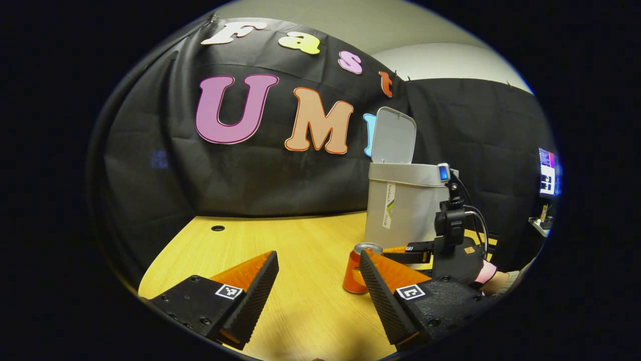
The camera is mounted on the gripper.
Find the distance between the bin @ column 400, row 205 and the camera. 11.5 inches
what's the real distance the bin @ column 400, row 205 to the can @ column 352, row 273 7.0 inches
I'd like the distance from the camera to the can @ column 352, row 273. 8.9 inches
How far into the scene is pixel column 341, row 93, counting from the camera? 23.9 inches
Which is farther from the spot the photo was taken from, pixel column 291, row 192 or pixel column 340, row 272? pixel column 291, row 192
